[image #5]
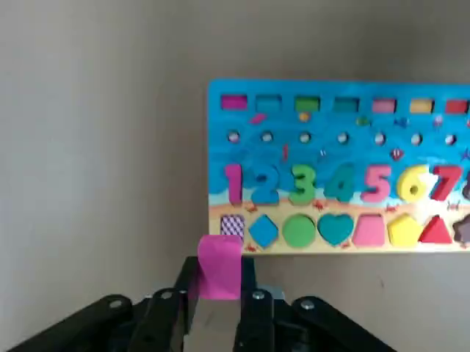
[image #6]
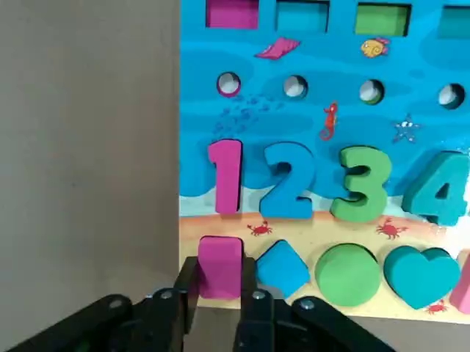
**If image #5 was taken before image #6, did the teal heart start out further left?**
Yes

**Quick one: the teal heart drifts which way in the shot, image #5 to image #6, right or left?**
Right

